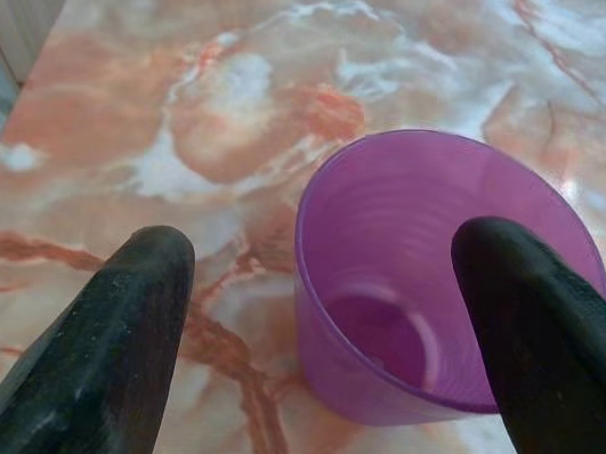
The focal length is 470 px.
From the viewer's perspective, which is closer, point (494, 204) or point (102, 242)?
point (494, 204)

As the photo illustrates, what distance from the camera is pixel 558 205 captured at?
11.4 centimetres

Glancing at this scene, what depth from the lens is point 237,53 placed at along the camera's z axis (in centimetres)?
26.1

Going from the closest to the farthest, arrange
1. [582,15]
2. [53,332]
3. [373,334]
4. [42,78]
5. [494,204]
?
[53,332], [494,204], [373,334], [42,78], [582,15]

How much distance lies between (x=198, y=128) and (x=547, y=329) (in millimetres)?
190

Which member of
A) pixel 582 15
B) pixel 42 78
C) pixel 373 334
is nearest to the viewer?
pixel 373 334

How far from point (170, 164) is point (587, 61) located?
262 mm

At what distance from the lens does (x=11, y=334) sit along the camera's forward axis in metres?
0.162

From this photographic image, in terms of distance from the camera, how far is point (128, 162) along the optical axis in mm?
210

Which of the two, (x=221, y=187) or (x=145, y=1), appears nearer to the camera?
(x=221, y=187)

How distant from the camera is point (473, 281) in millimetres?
96

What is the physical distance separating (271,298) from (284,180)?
0.195ft

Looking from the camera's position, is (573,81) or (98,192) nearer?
(98,192)

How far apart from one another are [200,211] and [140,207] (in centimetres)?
2.5

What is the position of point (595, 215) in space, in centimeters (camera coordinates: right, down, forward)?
(13.8, -0.6, 22.1)

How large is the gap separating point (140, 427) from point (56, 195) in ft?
0.511

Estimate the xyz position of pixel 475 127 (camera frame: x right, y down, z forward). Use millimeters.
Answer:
(91, -53, 247)

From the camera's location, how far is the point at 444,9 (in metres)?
0.310

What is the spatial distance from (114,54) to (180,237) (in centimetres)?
19.5

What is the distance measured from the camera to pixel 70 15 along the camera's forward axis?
0.261 metres

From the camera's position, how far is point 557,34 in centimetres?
30.6

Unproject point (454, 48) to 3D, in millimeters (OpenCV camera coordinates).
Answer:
(93, -110, 286)

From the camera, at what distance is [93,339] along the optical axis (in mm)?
61
